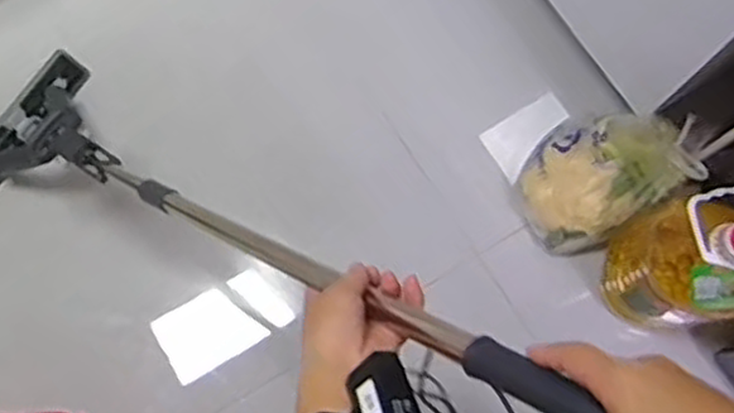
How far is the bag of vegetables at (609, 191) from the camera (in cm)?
127.1
